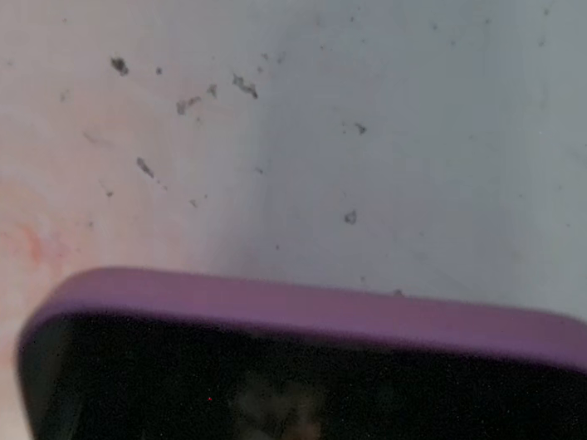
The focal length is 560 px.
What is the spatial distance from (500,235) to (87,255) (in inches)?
3.39

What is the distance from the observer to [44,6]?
0.383ft

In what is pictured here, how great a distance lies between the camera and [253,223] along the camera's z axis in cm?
11.6

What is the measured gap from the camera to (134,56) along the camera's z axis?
116 mm

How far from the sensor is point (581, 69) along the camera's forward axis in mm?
109

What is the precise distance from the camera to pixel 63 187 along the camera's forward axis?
0.120m

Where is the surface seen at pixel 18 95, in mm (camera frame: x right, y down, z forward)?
(-58, -24, 119)

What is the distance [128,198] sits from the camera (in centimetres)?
11.8

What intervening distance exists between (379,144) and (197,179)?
0.038 m

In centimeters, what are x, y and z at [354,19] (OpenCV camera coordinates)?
(1.2, -3.7, 11.2)

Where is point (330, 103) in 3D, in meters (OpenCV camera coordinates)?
(0.008, -0.022, 0.113)

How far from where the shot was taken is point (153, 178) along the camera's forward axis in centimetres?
11.8

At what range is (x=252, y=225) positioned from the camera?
4.58 inches

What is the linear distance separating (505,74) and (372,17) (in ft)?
0.092

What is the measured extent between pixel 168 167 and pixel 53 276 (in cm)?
3.4

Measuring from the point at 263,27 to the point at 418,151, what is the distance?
3.9 cm

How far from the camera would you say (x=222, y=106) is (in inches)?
4.53
